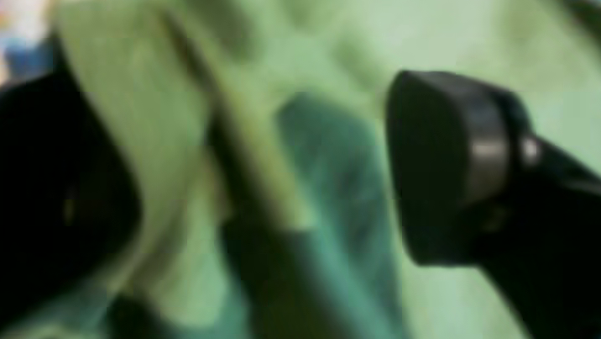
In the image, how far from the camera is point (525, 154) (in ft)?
0.245

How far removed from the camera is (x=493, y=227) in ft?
0.269

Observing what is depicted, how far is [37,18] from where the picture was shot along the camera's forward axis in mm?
130

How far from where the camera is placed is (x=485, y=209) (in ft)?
0.258

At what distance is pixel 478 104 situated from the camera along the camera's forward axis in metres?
0.076
